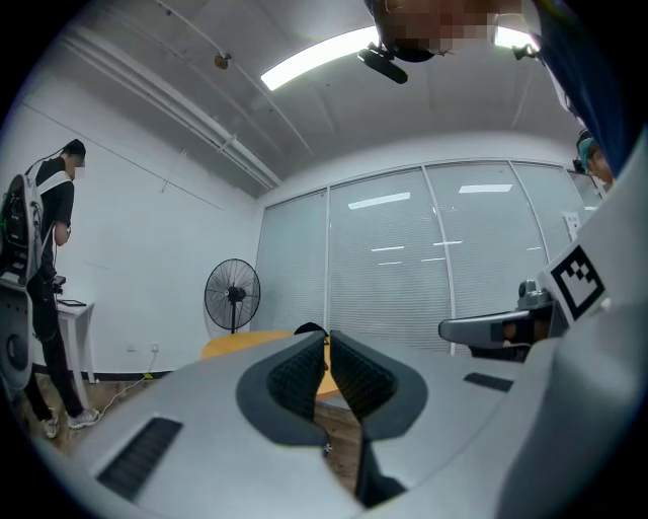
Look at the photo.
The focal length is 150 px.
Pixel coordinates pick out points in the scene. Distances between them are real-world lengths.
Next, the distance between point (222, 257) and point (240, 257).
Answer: 26.1 centimetres
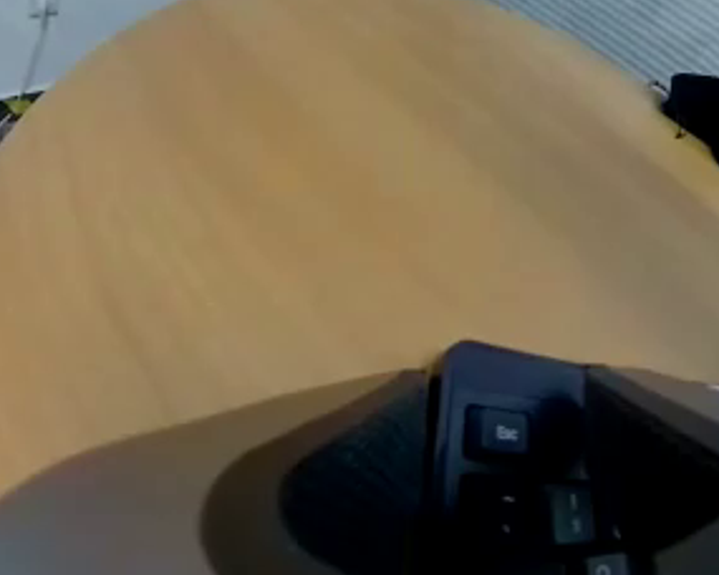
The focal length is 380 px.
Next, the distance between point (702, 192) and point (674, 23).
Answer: 60.4 centimetres
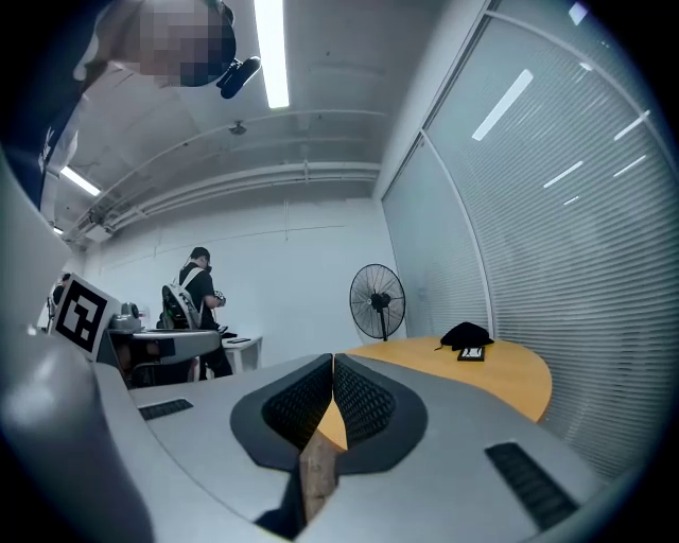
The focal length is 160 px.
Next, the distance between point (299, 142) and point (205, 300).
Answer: 227.2 centimetres
